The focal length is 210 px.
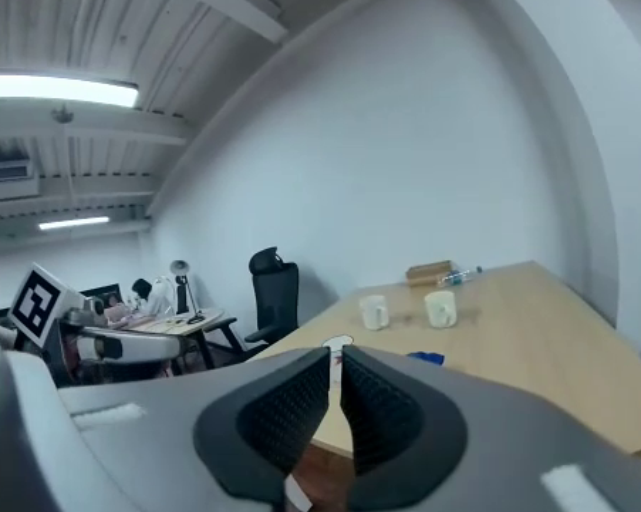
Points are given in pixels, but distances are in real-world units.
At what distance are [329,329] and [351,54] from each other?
158.8cm

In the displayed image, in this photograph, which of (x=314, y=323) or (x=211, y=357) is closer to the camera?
(x=314, y=323)

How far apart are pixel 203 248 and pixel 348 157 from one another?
2044mm

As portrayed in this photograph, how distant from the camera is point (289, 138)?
143.6 centimetres

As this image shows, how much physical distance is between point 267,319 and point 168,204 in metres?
2.883

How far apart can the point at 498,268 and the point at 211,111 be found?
2815mm

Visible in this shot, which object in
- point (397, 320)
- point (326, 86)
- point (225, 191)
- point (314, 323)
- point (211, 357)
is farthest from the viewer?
point (225, 191)

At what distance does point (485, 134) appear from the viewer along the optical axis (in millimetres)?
761

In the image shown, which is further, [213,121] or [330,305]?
[213,121]

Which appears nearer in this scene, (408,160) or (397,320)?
(397,320)

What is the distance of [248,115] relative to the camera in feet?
5.417

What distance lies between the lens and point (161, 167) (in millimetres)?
2790

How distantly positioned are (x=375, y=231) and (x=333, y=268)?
0.394m

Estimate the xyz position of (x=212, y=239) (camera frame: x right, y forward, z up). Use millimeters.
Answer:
(-1197, 2264, 171)

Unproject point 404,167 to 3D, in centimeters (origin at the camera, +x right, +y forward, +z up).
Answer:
(44.3, 103.3, 47.4)

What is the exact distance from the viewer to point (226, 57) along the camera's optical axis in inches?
54.62

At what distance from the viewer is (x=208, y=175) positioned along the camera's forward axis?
7.024 feet

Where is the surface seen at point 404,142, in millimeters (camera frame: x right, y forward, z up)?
(442, 1003, 605)

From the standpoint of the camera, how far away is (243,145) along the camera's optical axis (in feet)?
5.679

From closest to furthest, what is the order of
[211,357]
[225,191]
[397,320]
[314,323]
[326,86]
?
[397,320] < [314,323] < [326,86] < [211,357] < [225,191]

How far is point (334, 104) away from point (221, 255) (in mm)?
1815

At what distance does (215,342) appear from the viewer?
291.3 centimetres

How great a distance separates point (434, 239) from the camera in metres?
1.024
